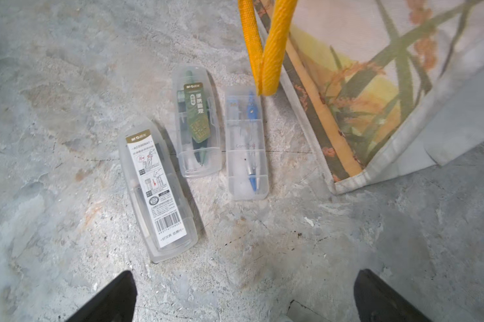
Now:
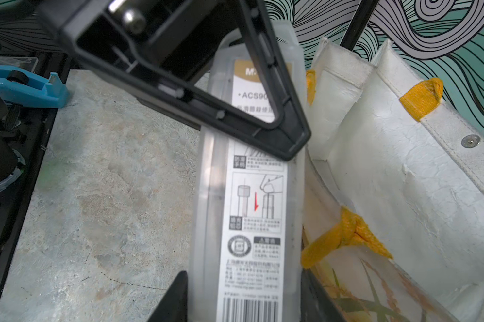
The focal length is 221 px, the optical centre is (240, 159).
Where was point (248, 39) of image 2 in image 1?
moved
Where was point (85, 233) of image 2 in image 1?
[43, 125]
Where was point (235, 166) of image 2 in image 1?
moved
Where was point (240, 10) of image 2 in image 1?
moved
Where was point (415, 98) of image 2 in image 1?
out of view
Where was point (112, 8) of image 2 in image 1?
moved
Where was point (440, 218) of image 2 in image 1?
out of view
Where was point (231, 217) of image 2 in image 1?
moved
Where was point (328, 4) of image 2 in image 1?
out of view
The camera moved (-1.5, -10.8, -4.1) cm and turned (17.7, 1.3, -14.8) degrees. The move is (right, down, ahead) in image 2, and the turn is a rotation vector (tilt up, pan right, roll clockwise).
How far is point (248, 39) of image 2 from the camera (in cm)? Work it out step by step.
In image 1: it moved, so can't triangulate
Depth by eye ≈ 8.3 cm
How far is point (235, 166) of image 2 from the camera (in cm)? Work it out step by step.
In image 1: it moved, so can't triangulate
Depth by eye ≈ 8.2 cm
